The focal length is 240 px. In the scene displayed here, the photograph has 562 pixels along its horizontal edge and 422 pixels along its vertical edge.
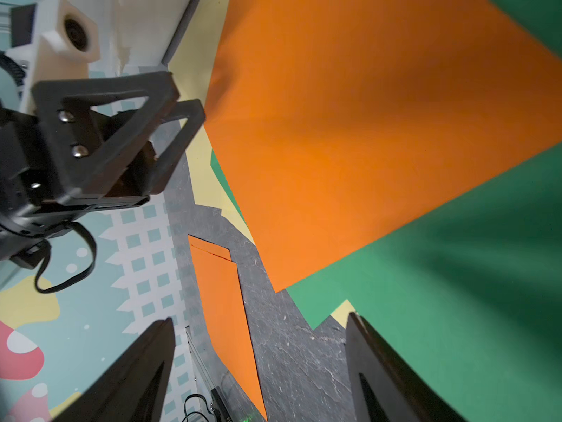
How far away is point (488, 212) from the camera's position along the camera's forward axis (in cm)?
9.0

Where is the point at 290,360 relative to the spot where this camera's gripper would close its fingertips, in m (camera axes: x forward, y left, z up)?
(0.125, -0.018, -0.079)

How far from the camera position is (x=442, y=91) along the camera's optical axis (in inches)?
3.59

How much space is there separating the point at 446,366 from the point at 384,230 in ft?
0.19

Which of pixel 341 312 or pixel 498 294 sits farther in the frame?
pixel 341 312

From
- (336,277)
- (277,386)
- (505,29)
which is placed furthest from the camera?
(277,386)

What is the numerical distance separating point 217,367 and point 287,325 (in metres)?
0.33

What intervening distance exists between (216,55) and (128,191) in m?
0.14

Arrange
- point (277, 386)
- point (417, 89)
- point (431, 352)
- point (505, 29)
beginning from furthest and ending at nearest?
point (277, 386)
point (431, 352)
point (417, 89)
point (505, 29)

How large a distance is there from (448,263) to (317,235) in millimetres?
70

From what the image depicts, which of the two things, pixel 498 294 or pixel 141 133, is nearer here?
pixel 498 294

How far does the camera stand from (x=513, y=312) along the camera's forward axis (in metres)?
0.09

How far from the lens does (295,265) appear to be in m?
0.18

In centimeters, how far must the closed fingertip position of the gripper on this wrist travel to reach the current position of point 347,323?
3.6

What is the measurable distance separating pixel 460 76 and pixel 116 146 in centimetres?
16.3

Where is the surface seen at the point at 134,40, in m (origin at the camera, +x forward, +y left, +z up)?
(0.265, 0.180, 0.195)

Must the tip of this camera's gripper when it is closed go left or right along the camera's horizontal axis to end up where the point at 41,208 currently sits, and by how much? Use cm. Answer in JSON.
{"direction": "left", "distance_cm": 13.1}

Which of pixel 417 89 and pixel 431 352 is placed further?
pixel 431 352

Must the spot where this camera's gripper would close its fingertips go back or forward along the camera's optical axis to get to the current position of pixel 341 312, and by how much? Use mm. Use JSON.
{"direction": "forward", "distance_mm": 59}

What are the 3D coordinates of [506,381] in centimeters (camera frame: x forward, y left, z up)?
(9.8, -8.1, -5.8)

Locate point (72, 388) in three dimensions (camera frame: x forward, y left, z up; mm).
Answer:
(516, 494, -392)

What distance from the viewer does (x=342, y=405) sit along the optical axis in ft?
0.58

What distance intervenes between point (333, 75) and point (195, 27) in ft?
0.64

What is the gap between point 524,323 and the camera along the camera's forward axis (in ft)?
0.30

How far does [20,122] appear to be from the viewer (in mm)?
119

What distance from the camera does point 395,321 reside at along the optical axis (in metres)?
0.13

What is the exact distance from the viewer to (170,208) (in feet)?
1.70
